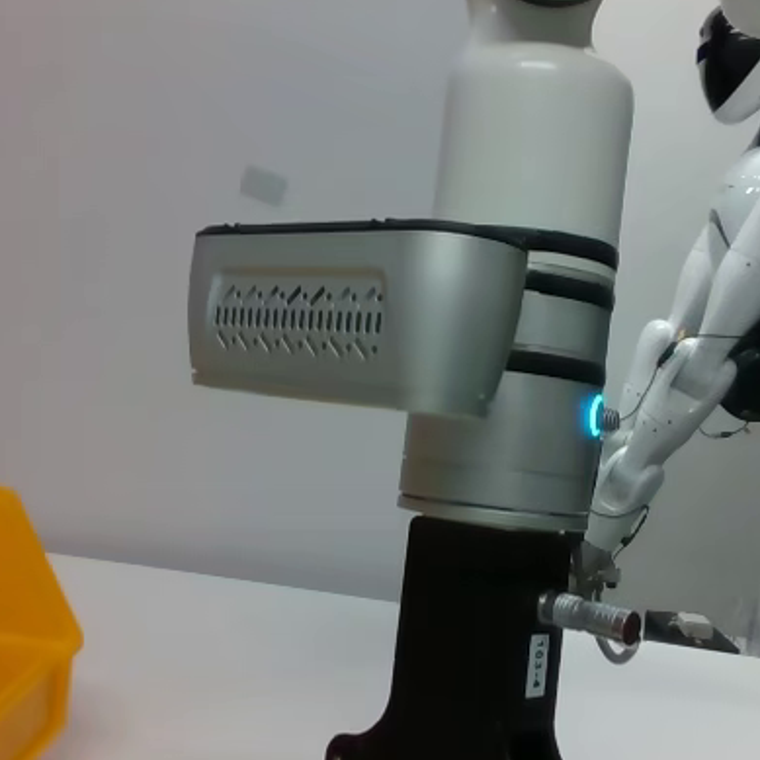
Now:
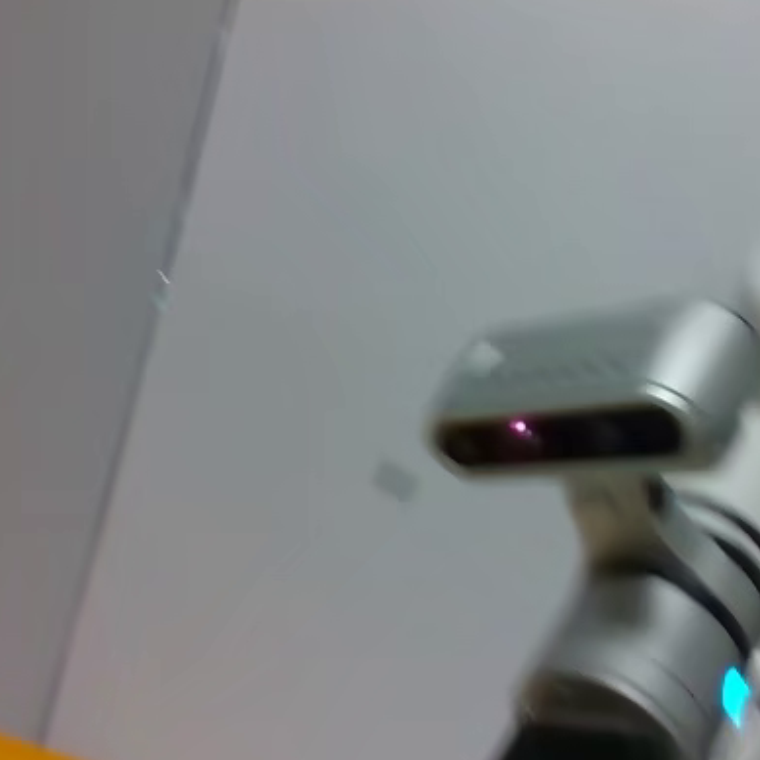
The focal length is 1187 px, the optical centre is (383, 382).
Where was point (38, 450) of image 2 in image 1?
out of view
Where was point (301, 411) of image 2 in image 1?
[153, 121]
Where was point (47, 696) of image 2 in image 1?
out of view
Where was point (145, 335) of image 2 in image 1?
out of view
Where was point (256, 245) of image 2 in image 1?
out of view
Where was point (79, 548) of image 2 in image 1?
out of view
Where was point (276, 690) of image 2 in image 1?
[178, 404]
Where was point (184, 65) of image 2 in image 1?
out of view
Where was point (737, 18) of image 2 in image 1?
out of view
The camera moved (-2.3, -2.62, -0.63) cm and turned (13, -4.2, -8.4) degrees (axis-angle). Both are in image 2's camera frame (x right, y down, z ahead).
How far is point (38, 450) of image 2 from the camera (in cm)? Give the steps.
In image 1: out of view, so can't triangulate
Depth by eye ~ 74.3 cm
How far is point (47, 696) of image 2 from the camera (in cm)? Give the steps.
In image 1: out of view, so can't triangulate
Depth by eye ~ 83.5 cm
